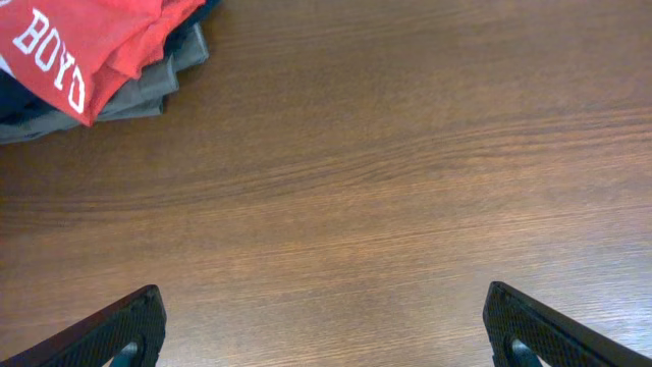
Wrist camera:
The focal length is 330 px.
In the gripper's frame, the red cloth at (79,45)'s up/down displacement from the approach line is 53 millimeters up.
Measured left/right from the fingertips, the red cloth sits 242 millimeters left.
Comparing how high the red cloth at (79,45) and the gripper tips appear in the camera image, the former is higher.
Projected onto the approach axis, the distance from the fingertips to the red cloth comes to 276 millimeters.
